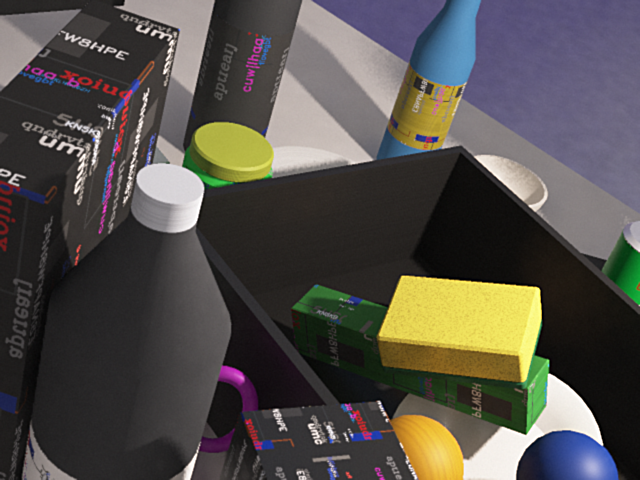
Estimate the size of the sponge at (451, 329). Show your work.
Physical span ≈ 10.7 cm
Opposite edges: (383, 321), (537, 339)
Apparent span = √((537 − 383)² + (339 − 321)²) = 155 px
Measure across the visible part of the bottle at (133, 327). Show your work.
Physical span ≈ 8.6 cm
Opposite edges: (47, 314), (228, 342)
Apparent span = √((228 − 47)² + (342 − 314)²) = 183 px
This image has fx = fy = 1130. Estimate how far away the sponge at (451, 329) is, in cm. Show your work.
Depth = focal length × physical span ÷ apparent span = 1130 × 10.7 ÷ 155 = 78.0 cm
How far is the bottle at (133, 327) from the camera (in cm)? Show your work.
Depth = focal length × physical span ÷ apparent span = 1130 × 8.6 ÷ 183 = 53.1 cm
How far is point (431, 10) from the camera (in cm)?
341.1
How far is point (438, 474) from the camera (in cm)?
73.0
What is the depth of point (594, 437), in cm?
80.1
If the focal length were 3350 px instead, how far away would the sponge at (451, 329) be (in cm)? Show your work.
Depth = focal length × physical span ÷ apparent span = 3350 × 10.7 ÷ 155 = 231.3 cm
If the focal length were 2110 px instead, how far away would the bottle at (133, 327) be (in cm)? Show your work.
Depth = focal length × physical span ÷ apparent span = 2110 × 8.6 ÷ 183 = 99.2 cm
